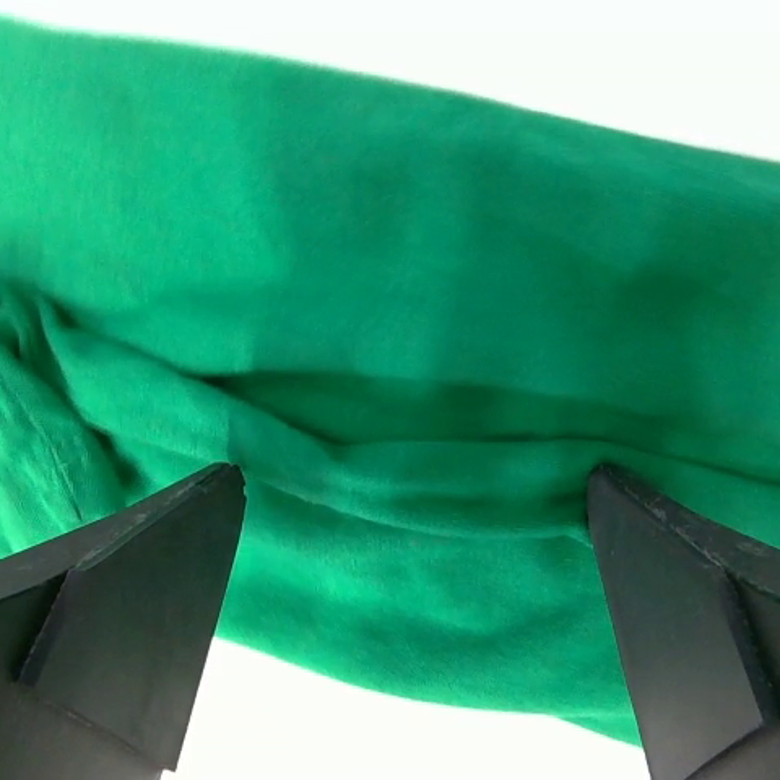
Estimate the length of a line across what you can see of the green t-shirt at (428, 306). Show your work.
Actual size ≈ 14.0 cm
Endpoints: (355, 681), (470, 99)
Size in pixels = √((470 − 355)² + (681 − 99)²) = 593 px
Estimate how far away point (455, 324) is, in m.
0.137
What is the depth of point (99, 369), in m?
0.152
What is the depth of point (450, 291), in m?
0.135
